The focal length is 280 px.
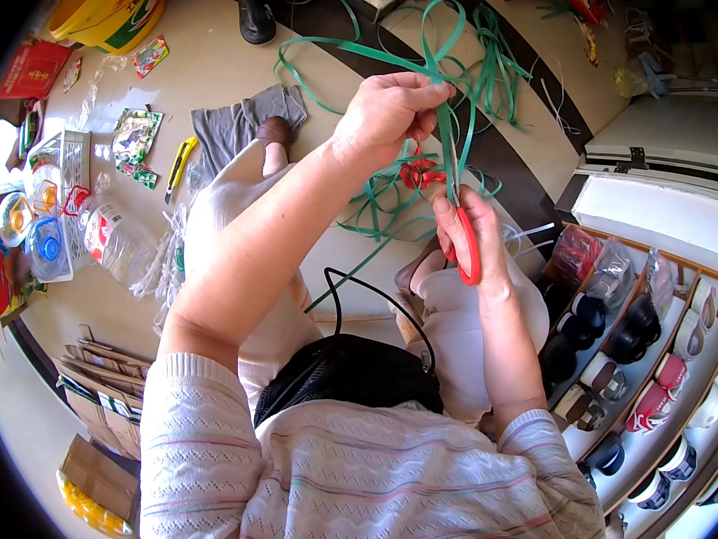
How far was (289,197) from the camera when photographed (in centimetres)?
19.7

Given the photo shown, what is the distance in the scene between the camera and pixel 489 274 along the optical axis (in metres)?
0.261

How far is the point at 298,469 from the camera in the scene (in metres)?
0.145

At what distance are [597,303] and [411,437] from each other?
0.736 metres

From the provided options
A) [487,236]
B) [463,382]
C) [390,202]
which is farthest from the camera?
[390,202]

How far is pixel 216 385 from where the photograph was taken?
0.164 metres

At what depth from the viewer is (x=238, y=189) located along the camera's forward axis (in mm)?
264

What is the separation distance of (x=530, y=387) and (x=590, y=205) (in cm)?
72.0

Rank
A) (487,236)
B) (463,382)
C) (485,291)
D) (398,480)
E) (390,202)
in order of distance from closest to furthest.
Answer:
(398,480), (487,236), (485,291), (463,382), (390,202)

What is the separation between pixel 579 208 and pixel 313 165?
886 millimetres

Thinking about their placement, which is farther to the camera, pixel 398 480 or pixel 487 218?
pixel 487 218

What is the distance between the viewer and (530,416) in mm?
247

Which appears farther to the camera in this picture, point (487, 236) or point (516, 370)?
point (516, 370)

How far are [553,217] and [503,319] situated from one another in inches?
31.25

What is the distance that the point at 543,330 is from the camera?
0.334 metres

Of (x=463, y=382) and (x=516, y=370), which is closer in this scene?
(x=516, y=370)

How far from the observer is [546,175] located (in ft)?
2.410

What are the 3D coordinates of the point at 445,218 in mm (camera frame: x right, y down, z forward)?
(83, -49, 254)

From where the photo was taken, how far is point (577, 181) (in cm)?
70.7

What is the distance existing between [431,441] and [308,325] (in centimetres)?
23.8

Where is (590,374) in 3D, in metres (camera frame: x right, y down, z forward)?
(0.546, 0.264, 0.454)

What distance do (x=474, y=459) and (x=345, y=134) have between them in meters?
0.293

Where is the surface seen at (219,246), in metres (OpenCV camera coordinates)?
(-0.110, -0.017, 0.198)
